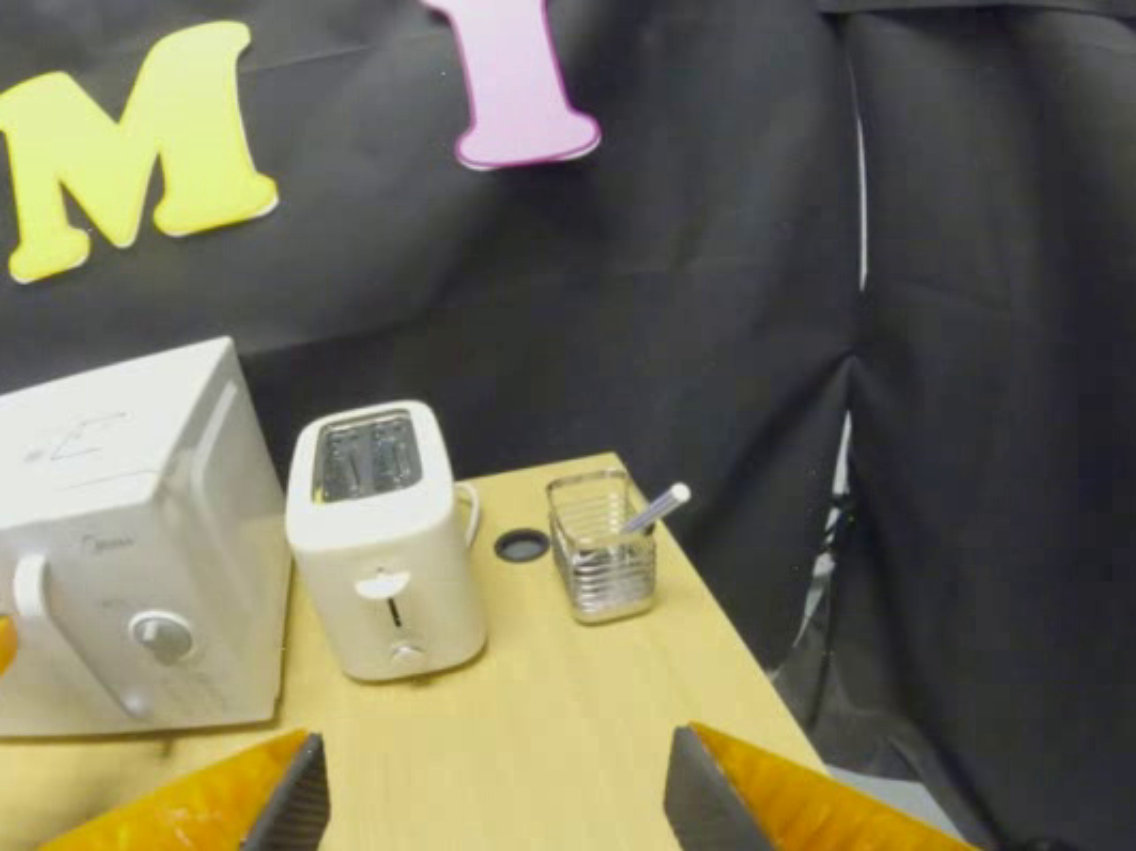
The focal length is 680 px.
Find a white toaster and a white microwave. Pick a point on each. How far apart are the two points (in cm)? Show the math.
White toaster: at (381, 529), depth ≈ 44.7 cm
White microwave: at (67, 507), depth ≈ 35.7 cm
Difference across the image ≈ 18.5 cm
Depth difference = 44.7 - 35.7 = 9.0 cm
Distance = √(difference across the image² + depth difference²) = √(18.5² + 9.0²) = 20.6 cm
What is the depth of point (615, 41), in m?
0.637
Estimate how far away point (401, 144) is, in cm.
69.0
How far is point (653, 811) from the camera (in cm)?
37.4
